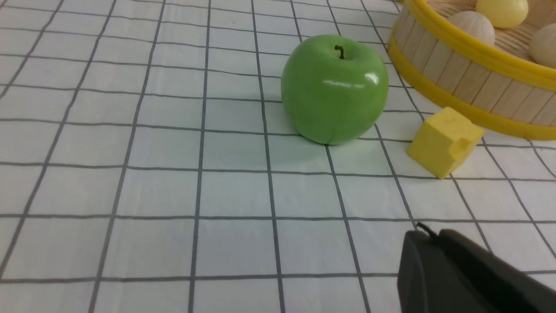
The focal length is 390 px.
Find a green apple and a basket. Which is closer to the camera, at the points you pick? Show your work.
Green apple: at (335, 74), depth ≈ 25.9 cm
Basket: at (483, 79), depth ≈ 33.2 cm
Depths: 25.9 < 33.2
Answer: green apple
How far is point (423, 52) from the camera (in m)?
0.36
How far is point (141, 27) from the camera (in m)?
0.38
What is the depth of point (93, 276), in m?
0.20
